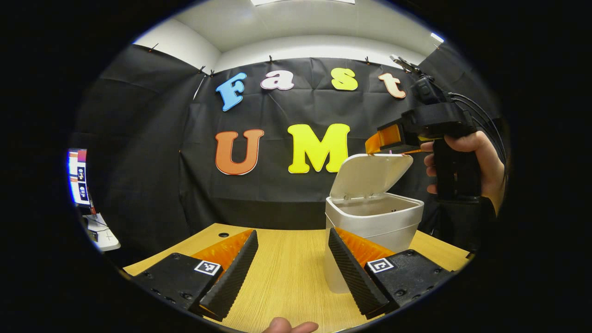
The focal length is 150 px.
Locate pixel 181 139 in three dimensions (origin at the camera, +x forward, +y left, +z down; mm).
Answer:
(691, 695, -214)

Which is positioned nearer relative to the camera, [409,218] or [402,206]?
[409,218]

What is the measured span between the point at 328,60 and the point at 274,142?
2.613 ft

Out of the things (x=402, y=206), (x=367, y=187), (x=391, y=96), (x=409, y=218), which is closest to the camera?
(x=409, y=218)

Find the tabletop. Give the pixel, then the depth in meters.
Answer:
(286, 278), 0.301 meters

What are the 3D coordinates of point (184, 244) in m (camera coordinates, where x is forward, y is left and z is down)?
(0.381, 0.425, 0.326)

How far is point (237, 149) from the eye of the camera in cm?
74.5

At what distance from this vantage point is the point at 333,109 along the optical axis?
29.21 inches

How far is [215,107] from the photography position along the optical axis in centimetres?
75.0

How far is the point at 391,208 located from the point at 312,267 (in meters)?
0.299

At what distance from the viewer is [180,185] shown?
26.95 inches

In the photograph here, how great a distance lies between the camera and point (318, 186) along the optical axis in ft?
2.347

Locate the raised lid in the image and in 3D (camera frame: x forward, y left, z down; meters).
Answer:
(370,175), at (0.313, -0.177, 0.012)

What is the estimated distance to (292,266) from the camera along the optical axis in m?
0.364

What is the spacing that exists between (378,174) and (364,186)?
0.050m

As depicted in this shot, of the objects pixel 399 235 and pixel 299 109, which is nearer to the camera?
pixel 399 235

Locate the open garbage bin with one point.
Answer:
[373, 218]

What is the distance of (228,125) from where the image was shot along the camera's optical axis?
75.0 cm

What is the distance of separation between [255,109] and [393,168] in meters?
0.754

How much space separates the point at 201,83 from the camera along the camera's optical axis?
735 millimetres
